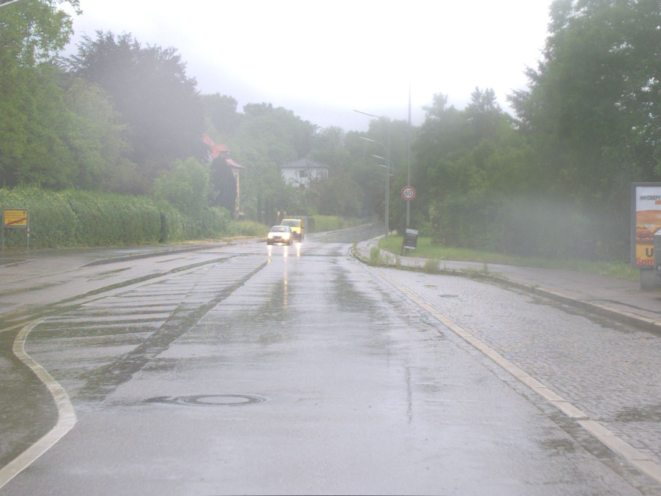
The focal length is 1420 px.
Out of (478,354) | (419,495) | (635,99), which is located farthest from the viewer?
(635,99)

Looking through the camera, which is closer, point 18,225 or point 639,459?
point 639,459

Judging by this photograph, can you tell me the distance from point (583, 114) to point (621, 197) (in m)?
3.07

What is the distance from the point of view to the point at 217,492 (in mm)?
8062

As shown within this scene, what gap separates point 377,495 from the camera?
26.5 feet

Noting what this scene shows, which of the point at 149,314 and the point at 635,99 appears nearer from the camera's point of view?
the point at 149,314

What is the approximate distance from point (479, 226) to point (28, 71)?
72.5 feet

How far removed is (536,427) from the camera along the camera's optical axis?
36.3ft

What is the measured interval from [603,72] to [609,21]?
5.93 feet

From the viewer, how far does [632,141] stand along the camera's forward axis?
43.6 meters

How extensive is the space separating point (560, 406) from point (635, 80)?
3294cm

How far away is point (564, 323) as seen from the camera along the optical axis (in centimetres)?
2286

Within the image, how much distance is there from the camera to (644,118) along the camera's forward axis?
4360 centimetres

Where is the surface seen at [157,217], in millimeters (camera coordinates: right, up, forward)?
(-9302, 1615, 75909)

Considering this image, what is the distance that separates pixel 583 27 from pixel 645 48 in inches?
239

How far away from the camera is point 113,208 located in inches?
2672

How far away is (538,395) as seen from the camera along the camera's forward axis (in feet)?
42.6

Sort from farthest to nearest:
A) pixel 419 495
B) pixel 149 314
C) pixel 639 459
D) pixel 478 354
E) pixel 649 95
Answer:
pixel 649 95 > pixel 149 314 > pixel 478 354 > pixel 639 459 > pixel 419 495

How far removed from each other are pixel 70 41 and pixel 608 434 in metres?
58.1

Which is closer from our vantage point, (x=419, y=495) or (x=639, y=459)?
(x=419, y=495)

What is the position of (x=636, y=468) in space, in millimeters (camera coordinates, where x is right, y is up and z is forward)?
(1979, -1418, 9190)

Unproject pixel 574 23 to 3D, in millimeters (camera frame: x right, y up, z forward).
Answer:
(8193, 7499, 47624)

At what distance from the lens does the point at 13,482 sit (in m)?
8.26
